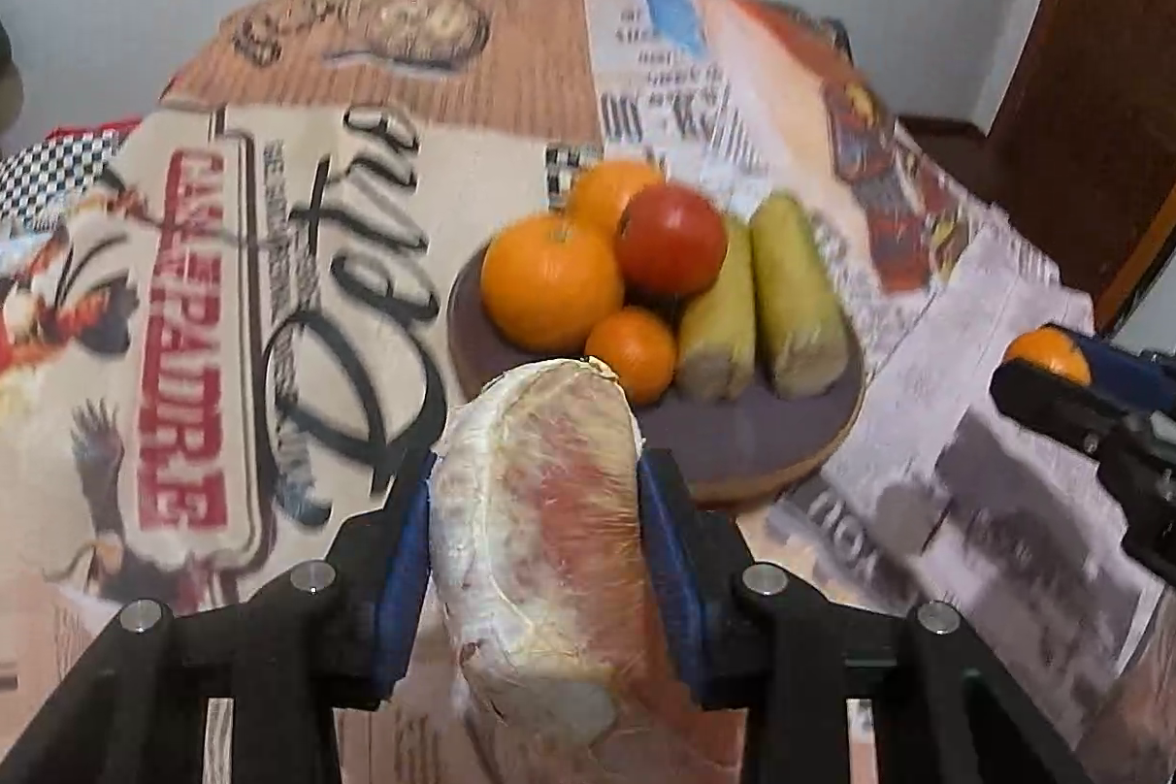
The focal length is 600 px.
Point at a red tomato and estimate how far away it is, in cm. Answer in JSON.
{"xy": [670, 240], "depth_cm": 23.0}
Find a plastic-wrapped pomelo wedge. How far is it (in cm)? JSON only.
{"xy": [542, 552], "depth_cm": 10.1}
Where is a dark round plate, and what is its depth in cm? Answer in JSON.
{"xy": [746, 445], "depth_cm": 22.5}
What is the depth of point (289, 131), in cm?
35.2
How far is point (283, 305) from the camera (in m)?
0.267
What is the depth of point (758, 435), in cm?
22.9
